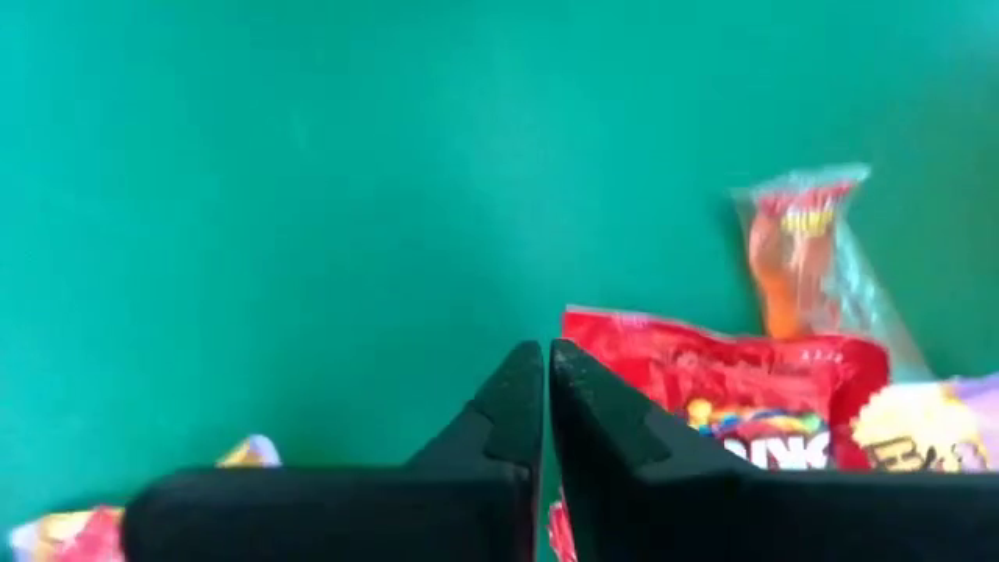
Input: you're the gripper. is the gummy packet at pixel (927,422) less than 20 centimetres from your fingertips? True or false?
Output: True
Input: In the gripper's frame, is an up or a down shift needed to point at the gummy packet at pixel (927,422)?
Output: It's down in the gripper's frame.
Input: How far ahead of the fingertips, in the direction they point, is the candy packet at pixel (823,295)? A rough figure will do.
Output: That'd be 0.04 metres.
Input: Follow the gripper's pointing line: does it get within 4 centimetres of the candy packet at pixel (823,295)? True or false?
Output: False
